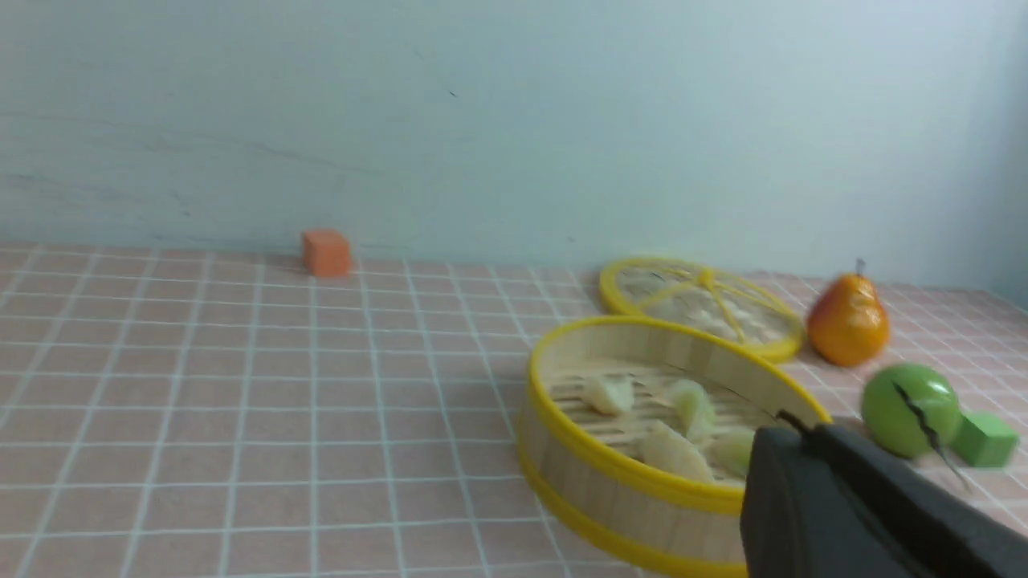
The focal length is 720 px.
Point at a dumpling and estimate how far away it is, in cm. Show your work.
Pixel: (608, 394)
Edges: (582, 395), (634, 395)
Size in the image = 634 − 582 = 52 px
Real size ≈ 4.0 cm
Depth = focal length × real size ÷ size in the image = 720 × 4.0 ÷ 52 = 55.4 cm
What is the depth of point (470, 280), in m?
0.790
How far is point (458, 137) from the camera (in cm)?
75.0
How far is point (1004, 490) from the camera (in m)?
0.606
